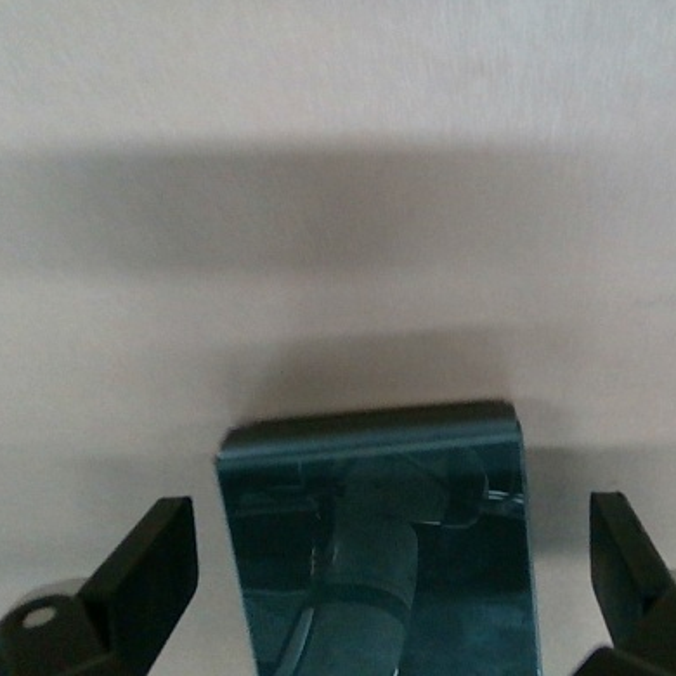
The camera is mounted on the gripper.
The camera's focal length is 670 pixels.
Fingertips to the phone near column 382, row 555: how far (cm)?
The phone near column 382, row 555 sits 1.4 cm from the gripper's fingertips.
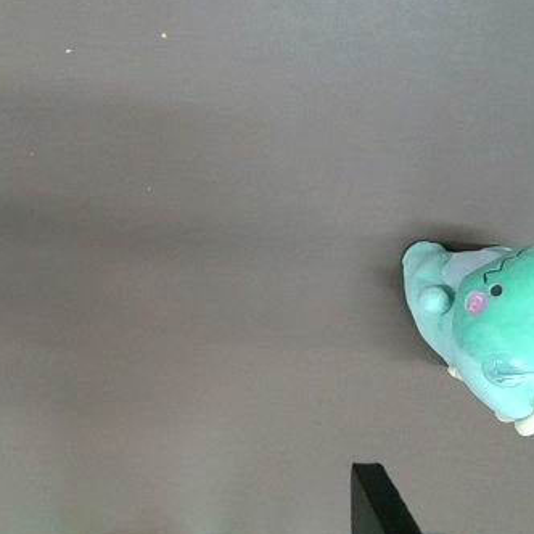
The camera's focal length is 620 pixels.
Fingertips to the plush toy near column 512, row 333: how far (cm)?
The plush toy near column 512, row 333 sits 32.7 cm from the gripper's fingertips.
